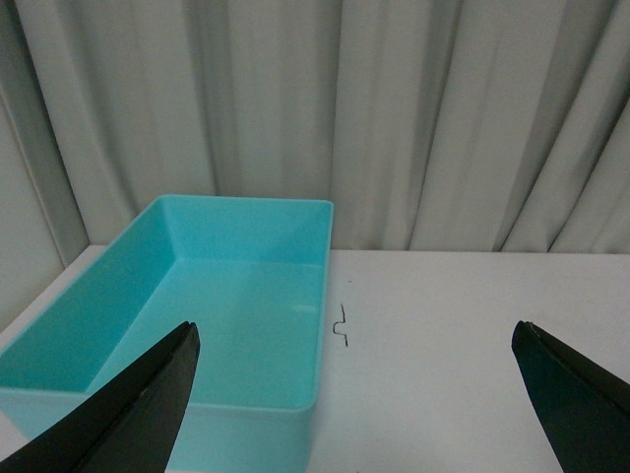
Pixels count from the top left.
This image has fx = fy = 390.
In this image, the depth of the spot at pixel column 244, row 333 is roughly 45.0 cm.
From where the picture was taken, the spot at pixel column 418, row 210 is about 53.4 cm away.
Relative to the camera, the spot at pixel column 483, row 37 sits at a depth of 40.1 cm.
